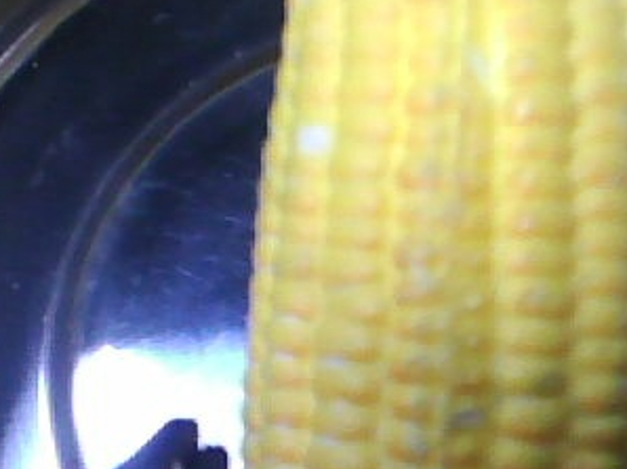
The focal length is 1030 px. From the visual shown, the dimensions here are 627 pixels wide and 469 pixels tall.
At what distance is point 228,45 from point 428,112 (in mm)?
119

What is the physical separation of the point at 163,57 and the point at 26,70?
25 mm

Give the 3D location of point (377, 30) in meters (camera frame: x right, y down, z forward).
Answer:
(0.006, -0.019, 0.098)

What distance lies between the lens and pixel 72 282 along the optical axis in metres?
0.208

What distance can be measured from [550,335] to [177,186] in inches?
5.18

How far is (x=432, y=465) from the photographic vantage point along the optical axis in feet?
0.303

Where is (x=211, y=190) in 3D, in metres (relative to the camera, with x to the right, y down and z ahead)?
(-0.020, -0.009, 0.212)

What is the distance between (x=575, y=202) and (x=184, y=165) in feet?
0.428

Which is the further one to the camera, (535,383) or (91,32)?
(91,32)

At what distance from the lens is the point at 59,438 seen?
0.204m

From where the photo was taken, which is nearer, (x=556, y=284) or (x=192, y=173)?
(x=556, y=284)

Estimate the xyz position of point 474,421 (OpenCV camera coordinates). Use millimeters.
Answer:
(14, 17, 91)

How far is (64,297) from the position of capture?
0.681ft

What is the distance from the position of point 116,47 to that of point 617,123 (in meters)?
0.128

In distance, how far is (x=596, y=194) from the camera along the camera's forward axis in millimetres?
93

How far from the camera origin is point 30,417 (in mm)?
202

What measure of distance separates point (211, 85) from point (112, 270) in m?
0.041

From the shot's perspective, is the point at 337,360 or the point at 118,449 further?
the point at 118,449

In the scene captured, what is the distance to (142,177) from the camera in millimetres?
211

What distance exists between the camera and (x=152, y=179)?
21.2cm

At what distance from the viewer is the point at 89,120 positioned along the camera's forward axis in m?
0.205
